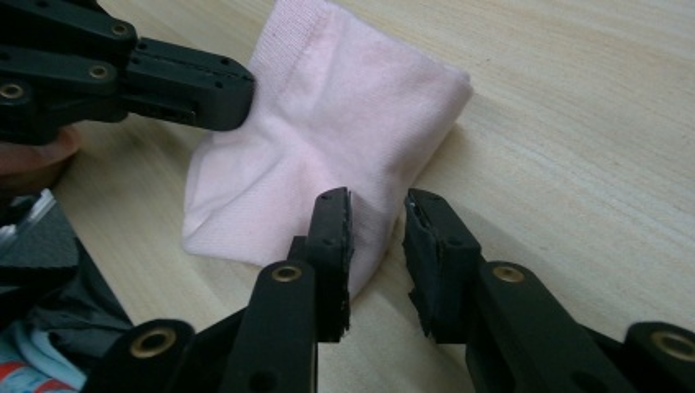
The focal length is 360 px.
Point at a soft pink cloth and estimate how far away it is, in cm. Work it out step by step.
Pixel: (361, 102)
Opposite edges: (257, 262), (381, 35)
Apparent size = sqrt((381 - 257)^2 + (262 - 35)^2) = 259 px
True size ≈ 6.8 cm
Distance from the camera = focal length * true size / apparent size = 360 * 6.8 / 259 = 9.5 cm
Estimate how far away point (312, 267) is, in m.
0.07
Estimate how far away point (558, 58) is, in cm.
12.2
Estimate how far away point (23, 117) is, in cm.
10.4
